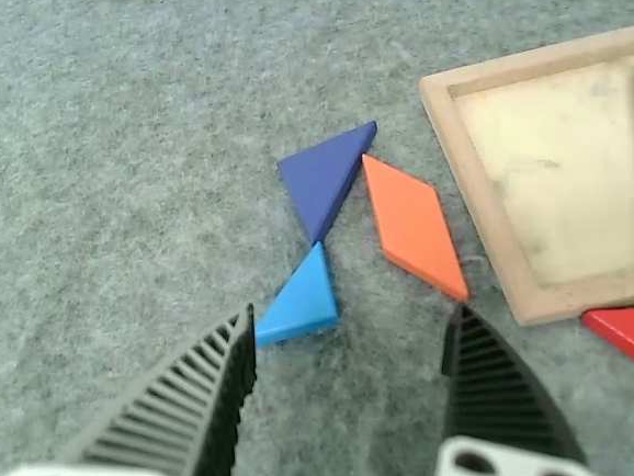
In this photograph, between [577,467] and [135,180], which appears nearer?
[577,467]

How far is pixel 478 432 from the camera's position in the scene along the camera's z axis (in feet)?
0.28

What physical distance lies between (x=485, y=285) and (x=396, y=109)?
0.09 m

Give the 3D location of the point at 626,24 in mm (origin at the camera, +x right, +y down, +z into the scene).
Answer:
(144, -99, 232)

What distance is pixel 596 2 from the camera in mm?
242

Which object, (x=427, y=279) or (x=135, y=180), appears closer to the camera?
(x=427, y=279)

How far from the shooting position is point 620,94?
8.43 inches

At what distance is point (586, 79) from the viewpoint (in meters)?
0.22

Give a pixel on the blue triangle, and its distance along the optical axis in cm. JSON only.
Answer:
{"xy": [301, 304], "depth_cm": 17.9}

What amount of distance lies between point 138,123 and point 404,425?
7.53 inches

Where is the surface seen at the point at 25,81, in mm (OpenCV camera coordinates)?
(-168, -90, 284)

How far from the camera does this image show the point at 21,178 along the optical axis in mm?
246

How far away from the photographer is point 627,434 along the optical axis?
0.504 feet

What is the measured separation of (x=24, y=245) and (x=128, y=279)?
5.9cm

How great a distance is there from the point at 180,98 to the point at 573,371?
0.21 meters

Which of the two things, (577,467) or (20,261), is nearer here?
(577,467)

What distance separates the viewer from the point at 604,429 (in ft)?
0.51

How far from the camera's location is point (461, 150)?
211mm
